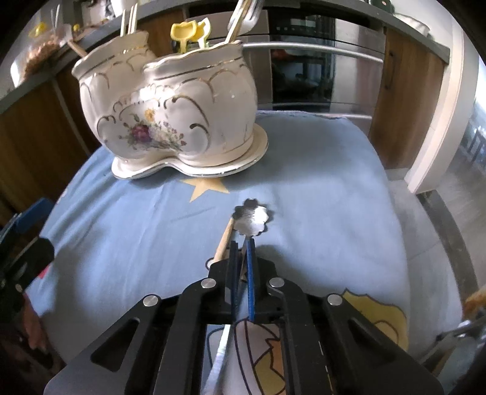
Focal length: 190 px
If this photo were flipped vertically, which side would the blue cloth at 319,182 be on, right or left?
right
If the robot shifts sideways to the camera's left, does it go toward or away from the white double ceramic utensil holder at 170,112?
toward
